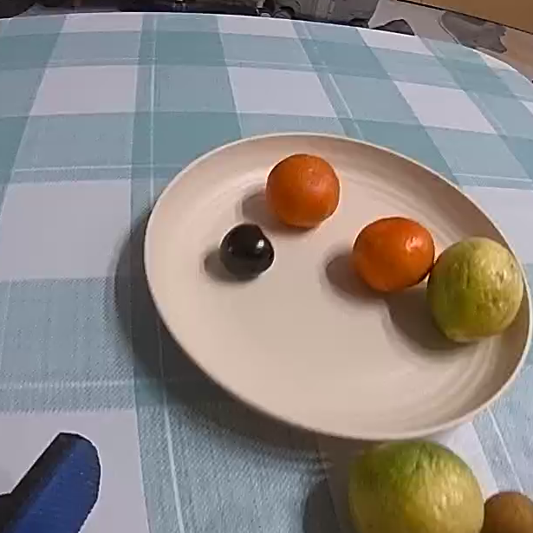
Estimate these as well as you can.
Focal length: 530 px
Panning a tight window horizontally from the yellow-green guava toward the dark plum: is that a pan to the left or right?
Left
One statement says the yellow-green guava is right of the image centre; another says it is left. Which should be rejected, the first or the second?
The second
